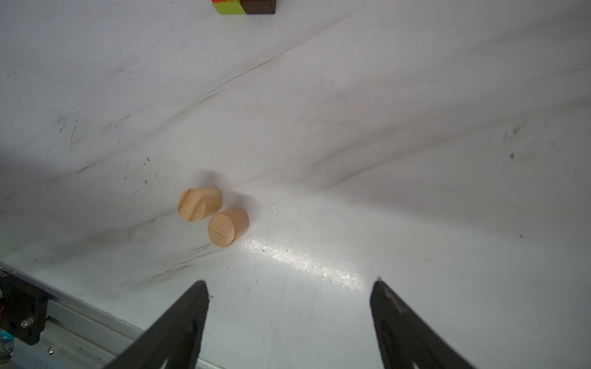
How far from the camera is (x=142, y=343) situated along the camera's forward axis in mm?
61

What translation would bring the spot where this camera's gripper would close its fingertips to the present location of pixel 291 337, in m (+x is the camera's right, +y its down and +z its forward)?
(0.004, 0.102, 0.112)

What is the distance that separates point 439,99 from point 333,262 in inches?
6.31

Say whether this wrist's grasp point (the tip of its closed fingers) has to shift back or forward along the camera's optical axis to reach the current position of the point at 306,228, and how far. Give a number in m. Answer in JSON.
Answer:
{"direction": "forward", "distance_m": 0.106}

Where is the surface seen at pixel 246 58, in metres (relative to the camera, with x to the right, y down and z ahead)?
(-0.042, -0.110, 0.209)

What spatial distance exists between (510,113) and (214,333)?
0.335 metres

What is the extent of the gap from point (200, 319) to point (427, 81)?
0.218 m

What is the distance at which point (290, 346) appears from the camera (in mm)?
207

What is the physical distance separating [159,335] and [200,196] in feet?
0.449

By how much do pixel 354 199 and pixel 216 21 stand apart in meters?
0.220

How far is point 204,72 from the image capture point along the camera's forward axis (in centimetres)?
22.0

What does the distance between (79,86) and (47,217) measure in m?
0.174

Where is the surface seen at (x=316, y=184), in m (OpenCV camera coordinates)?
(0.027, 0.009, 0.196)

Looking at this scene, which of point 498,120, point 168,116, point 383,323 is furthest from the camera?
point 168,116

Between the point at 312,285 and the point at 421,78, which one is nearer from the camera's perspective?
the point at 421,78

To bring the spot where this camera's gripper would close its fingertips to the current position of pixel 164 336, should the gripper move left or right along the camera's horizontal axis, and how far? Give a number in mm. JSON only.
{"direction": "left", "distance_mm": 37}

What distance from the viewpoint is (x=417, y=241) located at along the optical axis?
0.178m

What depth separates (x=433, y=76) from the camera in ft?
0.562

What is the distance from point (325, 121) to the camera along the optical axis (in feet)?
0.632

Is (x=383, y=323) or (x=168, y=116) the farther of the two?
(x=168, y=116)

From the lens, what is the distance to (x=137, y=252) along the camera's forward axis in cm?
24.8

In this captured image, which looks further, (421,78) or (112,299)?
(112,299)

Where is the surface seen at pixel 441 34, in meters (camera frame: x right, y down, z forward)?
(0.126, -0.108, 0.169)

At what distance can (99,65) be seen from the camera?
0.253 meters

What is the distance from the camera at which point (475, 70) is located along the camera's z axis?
0.164 m

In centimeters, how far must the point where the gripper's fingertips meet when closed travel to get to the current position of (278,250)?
11.5

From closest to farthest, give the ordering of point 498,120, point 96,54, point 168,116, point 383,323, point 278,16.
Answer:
point 383,323, point 498,120, point 278,16, point 168,116, point 96,54
